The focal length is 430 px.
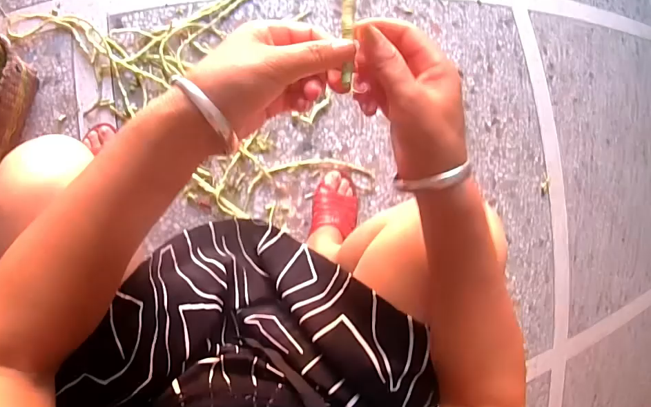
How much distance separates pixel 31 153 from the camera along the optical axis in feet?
0.821

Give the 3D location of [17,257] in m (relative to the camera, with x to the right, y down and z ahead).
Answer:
(-0.176, 0.029, 0.195)

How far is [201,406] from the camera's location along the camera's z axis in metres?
0.318

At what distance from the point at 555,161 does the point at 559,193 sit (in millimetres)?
83

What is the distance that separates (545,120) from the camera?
984 millimetres

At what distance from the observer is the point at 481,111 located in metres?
0.908

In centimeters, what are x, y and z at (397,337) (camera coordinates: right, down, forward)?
(6.5, 11.7, 35.8)

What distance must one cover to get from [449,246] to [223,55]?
0.195 metres

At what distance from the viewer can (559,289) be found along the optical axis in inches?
39.29

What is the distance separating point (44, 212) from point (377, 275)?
27.3cm

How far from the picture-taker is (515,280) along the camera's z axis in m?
0.938

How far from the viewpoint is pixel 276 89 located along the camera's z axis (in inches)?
9.77

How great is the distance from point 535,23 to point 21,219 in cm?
120.7

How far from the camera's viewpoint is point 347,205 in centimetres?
76.8

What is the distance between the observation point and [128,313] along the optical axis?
0.303m

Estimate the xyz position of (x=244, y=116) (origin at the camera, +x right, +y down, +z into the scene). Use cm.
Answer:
(-4.7, -5.2, 24.7)
